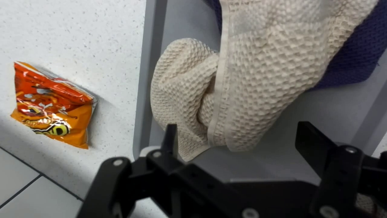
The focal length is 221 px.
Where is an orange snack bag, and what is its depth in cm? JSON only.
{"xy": [54, 105], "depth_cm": 31.1}
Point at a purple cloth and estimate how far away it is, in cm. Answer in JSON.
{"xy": [354, 58], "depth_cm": 22.7}
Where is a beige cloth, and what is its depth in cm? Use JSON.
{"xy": [262, 69], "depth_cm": 14.6}
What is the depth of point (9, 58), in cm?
34.1
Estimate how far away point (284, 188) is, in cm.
8.9
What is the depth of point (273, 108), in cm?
15.1
